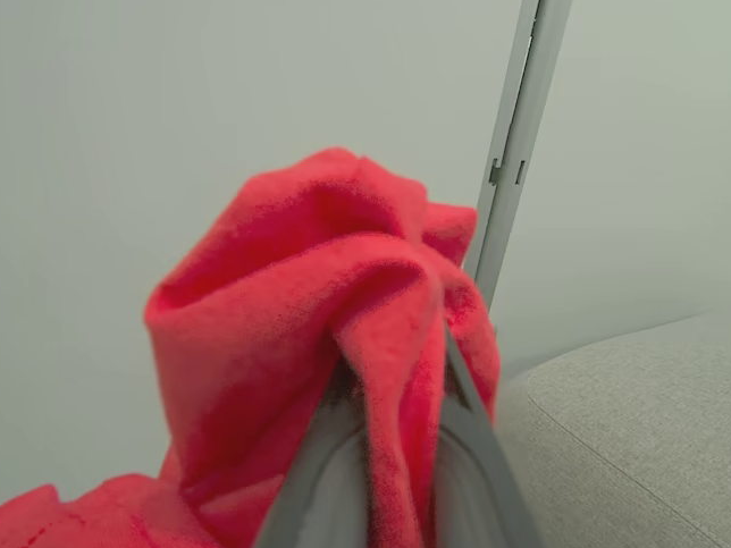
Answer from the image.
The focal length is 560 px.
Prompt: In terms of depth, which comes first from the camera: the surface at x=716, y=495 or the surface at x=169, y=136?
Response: surface at x=716, y=495

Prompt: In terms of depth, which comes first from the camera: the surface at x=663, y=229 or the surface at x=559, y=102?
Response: surface at x=559, y=102

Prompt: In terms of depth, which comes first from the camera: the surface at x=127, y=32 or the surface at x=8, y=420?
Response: surface at x=127, y=32

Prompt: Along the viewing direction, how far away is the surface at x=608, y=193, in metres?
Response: 0.893

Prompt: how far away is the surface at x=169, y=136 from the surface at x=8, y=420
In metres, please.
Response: 0.324

